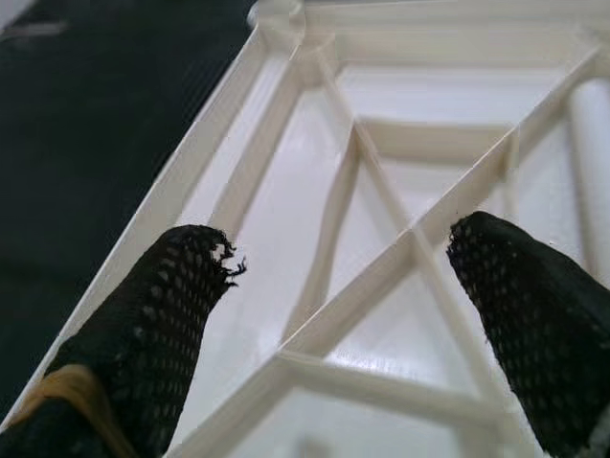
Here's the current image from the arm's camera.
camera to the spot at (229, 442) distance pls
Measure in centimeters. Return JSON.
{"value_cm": 17.9}
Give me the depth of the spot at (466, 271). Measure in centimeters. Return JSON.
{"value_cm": 9.2}
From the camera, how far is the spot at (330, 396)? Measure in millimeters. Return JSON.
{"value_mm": 182}
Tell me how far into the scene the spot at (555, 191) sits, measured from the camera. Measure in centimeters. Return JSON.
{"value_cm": 21.1}
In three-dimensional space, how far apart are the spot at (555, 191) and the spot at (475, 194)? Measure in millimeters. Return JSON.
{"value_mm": 42}
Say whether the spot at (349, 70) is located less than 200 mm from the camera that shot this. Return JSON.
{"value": false}
